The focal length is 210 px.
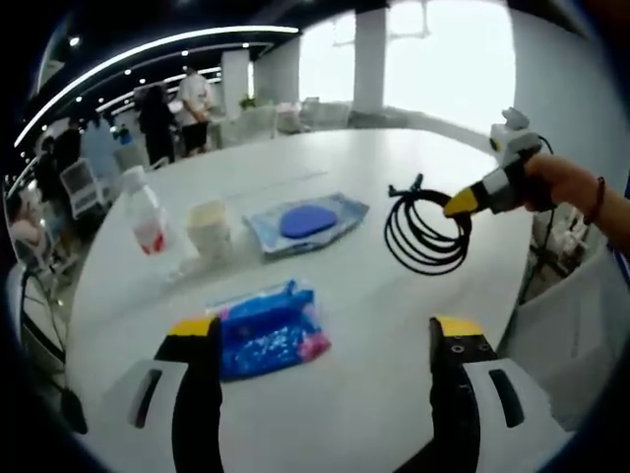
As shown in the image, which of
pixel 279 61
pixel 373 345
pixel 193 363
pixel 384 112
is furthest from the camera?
pixel 279 61

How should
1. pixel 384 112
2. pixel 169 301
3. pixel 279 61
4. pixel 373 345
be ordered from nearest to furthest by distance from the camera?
pixel 373 345
pixel 169 301
pixel 384 112
pixel 279 61

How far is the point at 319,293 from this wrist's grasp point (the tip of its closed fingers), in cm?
13.8

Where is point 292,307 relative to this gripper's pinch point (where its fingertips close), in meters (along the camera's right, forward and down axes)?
(-0.030, 0.084, 0.030)

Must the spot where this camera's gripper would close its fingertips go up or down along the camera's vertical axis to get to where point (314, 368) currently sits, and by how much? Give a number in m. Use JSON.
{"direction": "down", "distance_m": 0.087}

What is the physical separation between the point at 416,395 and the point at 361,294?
0.147m

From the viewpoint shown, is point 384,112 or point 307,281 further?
point 384,112

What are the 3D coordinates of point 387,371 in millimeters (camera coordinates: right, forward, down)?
(66, 172, 144)

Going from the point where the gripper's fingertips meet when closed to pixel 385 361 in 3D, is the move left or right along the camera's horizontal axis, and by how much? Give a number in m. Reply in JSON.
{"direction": "right", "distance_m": 0.068}

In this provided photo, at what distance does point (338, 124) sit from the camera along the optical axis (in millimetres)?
2417

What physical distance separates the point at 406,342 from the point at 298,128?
9.781ft

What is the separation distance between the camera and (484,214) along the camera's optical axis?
1.433ft

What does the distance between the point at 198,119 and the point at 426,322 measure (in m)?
2.598

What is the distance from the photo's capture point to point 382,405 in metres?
0.142

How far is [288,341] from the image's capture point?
0.629 feet

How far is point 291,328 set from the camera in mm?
202

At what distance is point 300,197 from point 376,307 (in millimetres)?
304

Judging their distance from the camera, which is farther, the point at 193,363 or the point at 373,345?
the point at 373,345

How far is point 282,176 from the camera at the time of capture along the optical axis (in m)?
0.569

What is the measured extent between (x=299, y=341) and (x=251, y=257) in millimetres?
160

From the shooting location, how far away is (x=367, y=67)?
7.448 ft

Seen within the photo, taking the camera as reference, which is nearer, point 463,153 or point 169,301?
point 169,301

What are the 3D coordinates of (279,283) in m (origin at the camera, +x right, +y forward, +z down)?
(-0.059, 0.270, 0.069)

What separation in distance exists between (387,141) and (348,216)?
0.855 m

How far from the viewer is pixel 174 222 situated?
1.257 ft

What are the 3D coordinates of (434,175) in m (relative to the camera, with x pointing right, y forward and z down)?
(0.383, 0.629, -0.192)

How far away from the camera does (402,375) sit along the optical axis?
167 millimetres
